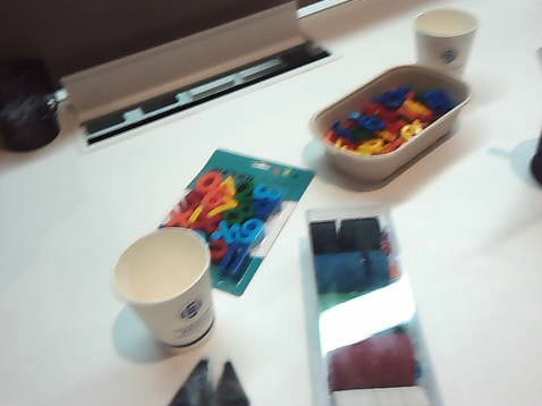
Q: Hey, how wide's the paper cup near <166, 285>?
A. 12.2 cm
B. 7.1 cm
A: B.
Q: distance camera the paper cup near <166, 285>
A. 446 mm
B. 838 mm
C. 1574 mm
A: A.
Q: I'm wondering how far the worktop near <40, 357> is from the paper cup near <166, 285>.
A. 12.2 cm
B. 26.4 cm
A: A.
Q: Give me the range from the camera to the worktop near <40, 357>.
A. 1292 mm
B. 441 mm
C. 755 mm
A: B.
